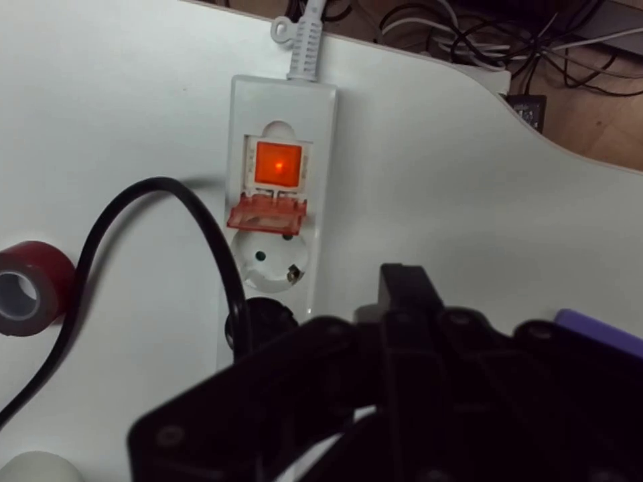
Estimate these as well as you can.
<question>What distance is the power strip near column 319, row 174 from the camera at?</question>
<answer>231 mm</answer>
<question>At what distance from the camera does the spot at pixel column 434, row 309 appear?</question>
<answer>137 mm</answer>
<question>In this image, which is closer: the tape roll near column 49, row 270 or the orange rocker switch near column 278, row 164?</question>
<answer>The orange rocker switch</answer>
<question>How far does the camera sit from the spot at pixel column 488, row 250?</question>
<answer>278 mm</answer>
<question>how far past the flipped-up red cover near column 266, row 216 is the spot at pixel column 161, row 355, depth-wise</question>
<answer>84 mm</answer>
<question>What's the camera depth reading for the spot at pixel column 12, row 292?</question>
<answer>277 mm</answer>
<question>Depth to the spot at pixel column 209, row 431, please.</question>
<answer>86 mm</answer>
